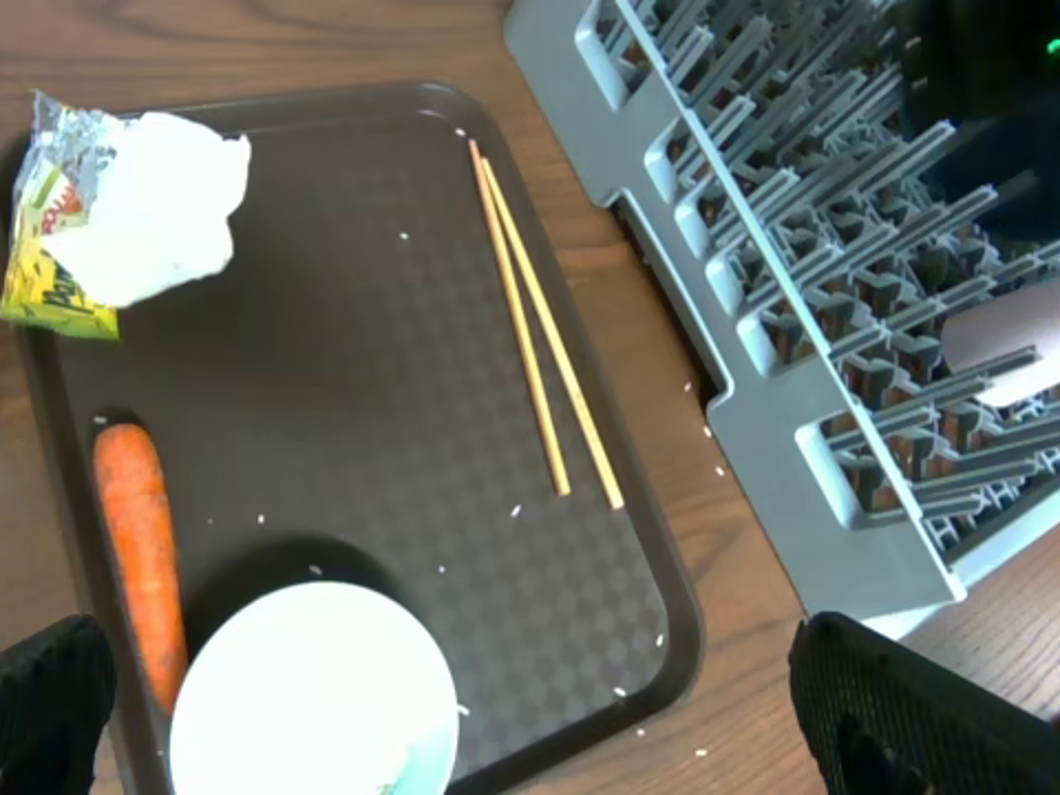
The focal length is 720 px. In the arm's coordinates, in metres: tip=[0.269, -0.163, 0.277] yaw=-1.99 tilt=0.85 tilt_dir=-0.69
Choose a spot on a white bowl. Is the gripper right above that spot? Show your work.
White bowl: at (314, 705)
Where the gripper would land: (283, 659)
Error right in the image ~ 0.018 m
Error up in the image ~ -0.020 m
Image right, in the arm's axes = (cos(yaw), sin(yaw)) = (cos(-1.99), sin(-1.99)) = (-0.407, -0.913)
Image up, in the arm's axes = (-sin(yaw), cos(yaw)) = (0.913, -0.407)
Move = error right * image right + error up * image up = 0.018 * (-0.407, -0.913) + (-0.020) * (0.913, -0.407) = (-0.026, -0.008) m
Target = tip + move = (0.269, -0.163) + (-0.026, -0.008) = (0.243, -0.171) m
Length of the move = sqrt((-0.026)**2 + (-0.008)**2) = 0.027 m
Lined up (within 0.02 m)? 0.027 >= 0.02, so no
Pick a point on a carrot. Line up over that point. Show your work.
Carrot: at (124, 451)
Where the gripper would land: (283, 659)
Error right in the image ~ -0.080 m
Error up in the image ~ 0.089 m
Image right, in the arm's axes = (cos(yaw), sin(yaw)) = (cos(-1.99), sin(-1.99)) = (-0.407, -0.913)
Image up, in the arm's axes = (-sin(yaw), cos(yaw)) = (0.913, -0.407)
Move = error right * image right + error up * image up = -0.080 * (-0.407, -0.913) + 0.089 * (0.913, -0.407) = (0.114, 0.037) m
Target = tip + move = (0.269, -0.163) + (0.114, 0.037) = (0.383, -0.126) m
Length of the move = sqrt(0.114**2 + 0.037**2) = 0.120 m
Lined up to begin with (within 0.02 m)? 0.120 >= 0.02, so no
